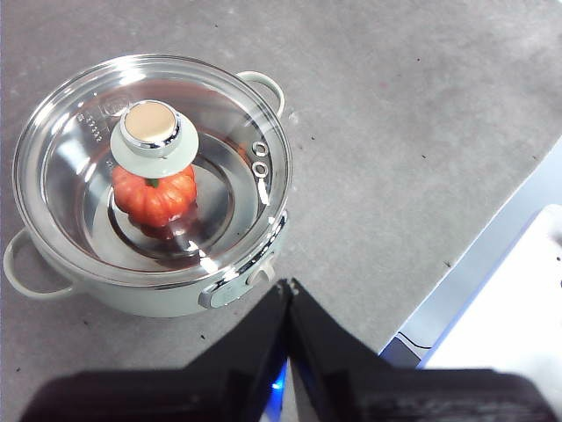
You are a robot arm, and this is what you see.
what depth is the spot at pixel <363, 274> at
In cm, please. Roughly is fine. 50
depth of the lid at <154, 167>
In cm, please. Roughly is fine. 33
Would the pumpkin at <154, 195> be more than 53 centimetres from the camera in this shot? No.
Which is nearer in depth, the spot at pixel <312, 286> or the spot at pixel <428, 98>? spot at pixel <312, 286>
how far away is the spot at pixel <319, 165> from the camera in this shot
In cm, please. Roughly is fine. 55
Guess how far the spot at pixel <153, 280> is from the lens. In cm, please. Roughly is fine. 33
